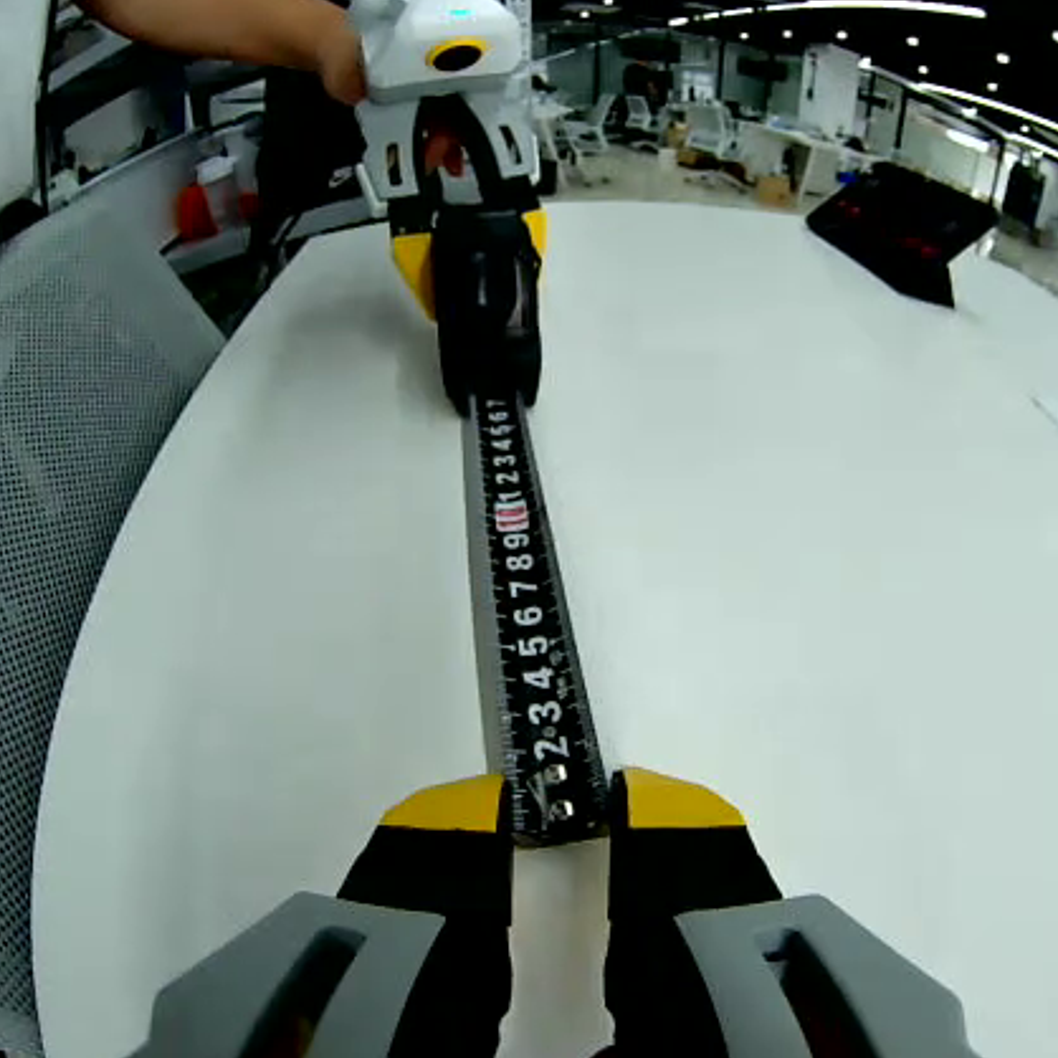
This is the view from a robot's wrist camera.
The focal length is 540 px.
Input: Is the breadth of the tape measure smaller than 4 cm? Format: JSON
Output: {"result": true}
